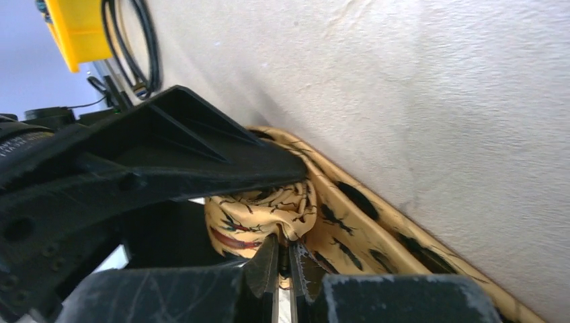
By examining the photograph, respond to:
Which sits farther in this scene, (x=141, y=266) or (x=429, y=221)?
(x=141, y=266)

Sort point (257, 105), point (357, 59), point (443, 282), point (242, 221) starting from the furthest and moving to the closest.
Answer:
point (257, 105)
point (242, 221)
point (357, 59)
point (443, 282)

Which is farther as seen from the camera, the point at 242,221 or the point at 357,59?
the point at 242,221

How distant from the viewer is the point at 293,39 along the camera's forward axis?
134 millimetres

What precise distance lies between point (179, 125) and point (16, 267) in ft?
0.255

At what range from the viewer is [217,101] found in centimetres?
21.8

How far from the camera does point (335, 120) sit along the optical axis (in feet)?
0.427

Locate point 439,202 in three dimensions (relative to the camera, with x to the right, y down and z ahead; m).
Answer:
(0.053, 0.013, 0.104)

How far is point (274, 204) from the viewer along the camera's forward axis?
138mm

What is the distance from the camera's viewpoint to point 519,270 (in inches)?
3.54

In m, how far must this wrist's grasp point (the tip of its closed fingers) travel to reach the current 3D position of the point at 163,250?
0.075

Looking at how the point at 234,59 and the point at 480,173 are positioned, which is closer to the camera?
the point at 480,173

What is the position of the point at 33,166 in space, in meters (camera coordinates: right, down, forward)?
(-0.082, 0.000, 0.092)

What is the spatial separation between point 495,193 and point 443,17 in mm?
55

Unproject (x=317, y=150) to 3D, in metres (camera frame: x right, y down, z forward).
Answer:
(0.014, -0.008, 0.146)

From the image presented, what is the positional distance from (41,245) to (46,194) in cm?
1.9

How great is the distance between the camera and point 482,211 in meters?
0.093

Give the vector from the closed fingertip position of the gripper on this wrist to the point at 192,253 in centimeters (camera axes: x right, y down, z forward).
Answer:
(-5.4, 1.4, 2.1)

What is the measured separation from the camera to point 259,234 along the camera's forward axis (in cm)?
14.1

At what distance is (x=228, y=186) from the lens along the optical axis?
128 millimetres

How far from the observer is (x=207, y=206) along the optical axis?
0.511 ft

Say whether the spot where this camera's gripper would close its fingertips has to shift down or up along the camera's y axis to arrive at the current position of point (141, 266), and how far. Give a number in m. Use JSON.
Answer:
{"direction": "down", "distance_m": 0.019}

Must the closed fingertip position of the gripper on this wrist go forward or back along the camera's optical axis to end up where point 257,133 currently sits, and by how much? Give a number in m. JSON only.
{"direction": "forward", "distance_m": 0.032}

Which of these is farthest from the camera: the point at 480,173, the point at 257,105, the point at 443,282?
the point at 257,105

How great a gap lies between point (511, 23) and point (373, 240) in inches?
3.51

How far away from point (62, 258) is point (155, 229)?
2.32 inches
